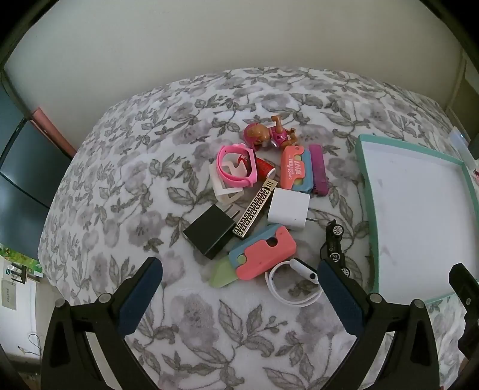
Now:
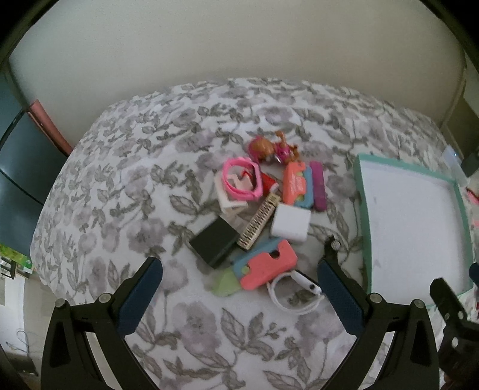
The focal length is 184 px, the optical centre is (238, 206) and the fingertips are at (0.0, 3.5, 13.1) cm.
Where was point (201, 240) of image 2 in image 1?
[197, 229]
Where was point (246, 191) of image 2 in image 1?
[241, 177]
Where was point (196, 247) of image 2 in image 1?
[191, 237]
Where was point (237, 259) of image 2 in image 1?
[233, 248]
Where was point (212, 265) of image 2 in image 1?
[207, 256]
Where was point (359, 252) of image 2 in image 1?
[365, 238]
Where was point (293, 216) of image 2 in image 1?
[291, 201]
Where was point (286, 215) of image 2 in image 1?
[282, 200]
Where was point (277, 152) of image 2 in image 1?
[273, 137]
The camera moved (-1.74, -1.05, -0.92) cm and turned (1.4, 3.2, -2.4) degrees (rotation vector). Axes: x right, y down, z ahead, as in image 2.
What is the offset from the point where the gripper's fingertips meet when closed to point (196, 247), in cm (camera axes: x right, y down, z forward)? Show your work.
In image 1: (191, 237)
Lens distortion: small
With the camera's turn undone = (191, 237) rotated by (-1.4, -3.2, 2.4) degrees = (178, 240)
Shift in x = 178 - 196 = -18 px
Pixels from centre = 178 - 238 = -60 px
Depth = (focal length * move right - pixels from centre * move ahead) / shift = (184 * (-1.74) - (-60) * (-0.92)) / (-18) = (-320.16 - 55.2) / (-18) = -375.36 / (-18) = 20.9 cm
Right of the camera ≈ -4.9 cm
Down from the camera ≈ 4.8 cm
From the fingertips = (right, down, depth) - fingertips = (-4.9, 4.8, 20.9) - (0.0, 3.5, 13.1) = (-4.9, 1.3, 7.8) cm
Would closing now pinch that exact spot? no
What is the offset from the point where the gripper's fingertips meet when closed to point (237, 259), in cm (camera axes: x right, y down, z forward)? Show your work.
In image 1: (233, 248)
Lens distortion: small
With the camera's turn undone = (233, 248) rotated by (-1.4, -3.2, 2.4) degrees = (221, 252)
Shift in x = 221 - 237 = -16 px
Pixels from centre = 221 - 238 = -17 px
Depth = (focal length * move right - pixels from centre * move ahead) / shift = (184 * (-1.74) - (-17) * (-0.92)) / (-16) = (-320.16 - 15.64) / (-16) = -335.8 / (-16) = 21.0 cm
Right of the camera ≈ -0.2 cm
Down from the camera ≈ 6.3 cm
From the fingertips = (right, down, depth) - fingertips = (-0.2, 6.3, 21.0) - (0.0, 3.5, 13.1) = (-0.2, 2.8, 7.9) cm
Would closing now pinch that exact spot? no
